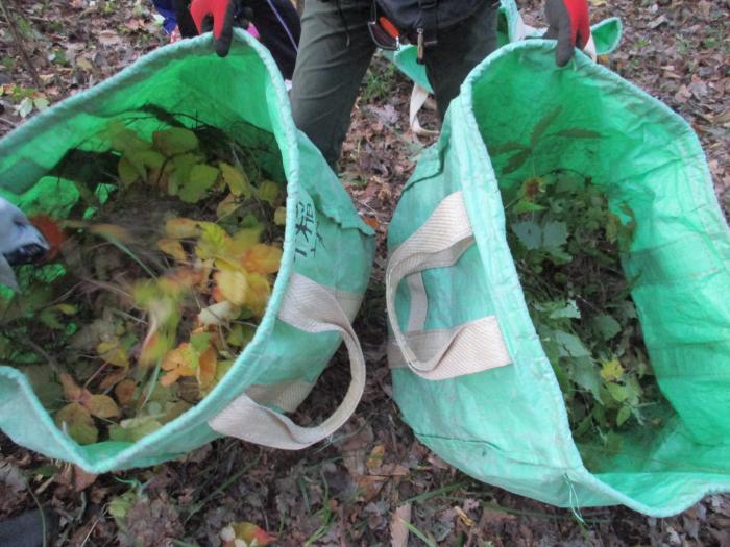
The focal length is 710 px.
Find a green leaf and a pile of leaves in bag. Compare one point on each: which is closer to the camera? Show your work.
Green leaf: at (134, 428), depth: about 78.9 cm
Pile of leaves in bag: at (582, 303), depth: about 97.9 cm
Depths: 78.9 < 97.9
Answer: green leaf
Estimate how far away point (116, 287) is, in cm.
86.5
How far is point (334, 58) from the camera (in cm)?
96.2
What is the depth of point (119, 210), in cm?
90.6
